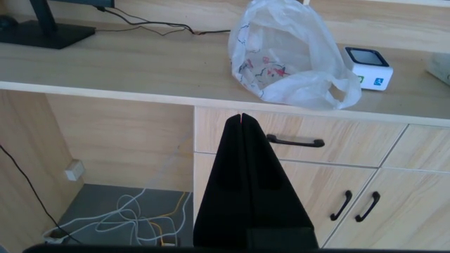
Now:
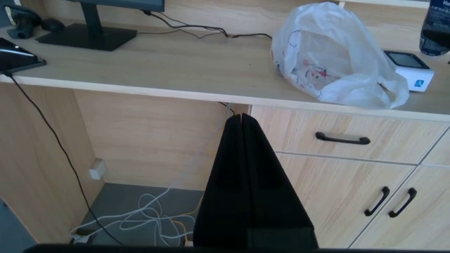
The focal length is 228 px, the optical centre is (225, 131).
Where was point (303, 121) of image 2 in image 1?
hidden
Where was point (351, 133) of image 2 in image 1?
[304, 135]
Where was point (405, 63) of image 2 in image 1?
[365, 60]
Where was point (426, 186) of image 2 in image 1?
[390, 190]
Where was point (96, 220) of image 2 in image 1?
[72, 222]
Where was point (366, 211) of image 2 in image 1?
[332, 215]
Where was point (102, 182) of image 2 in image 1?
[81, 183]
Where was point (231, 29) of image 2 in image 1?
[198, 25]
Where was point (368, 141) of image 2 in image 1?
[323, 143]
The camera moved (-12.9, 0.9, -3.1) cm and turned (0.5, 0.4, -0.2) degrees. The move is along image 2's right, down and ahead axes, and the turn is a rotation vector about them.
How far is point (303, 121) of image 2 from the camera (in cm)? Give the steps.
Match in image 1: hidden, so can't triangulate
Depth ≈ 54.1 cm
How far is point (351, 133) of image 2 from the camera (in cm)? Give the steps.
Match in image 1: (304, 135)
Lens distortion: small
Without the rotation = (304, 135) rotated by (-0.5, -0.4, 0.2) degrees = (302, 137)
Disparity in x = 302 − 351 = -49 px
Pixels from centre = 302 − 225 = 77 px
Depth = (focal length × move right − pixels from centre × move ahead) / disparity = (228 × (-12.9) − 77 × (-3.1)) / (-49) = (-2941.2 − (-238.7)) / (-49) = -2702.5 / (-49) = 55.2 cm
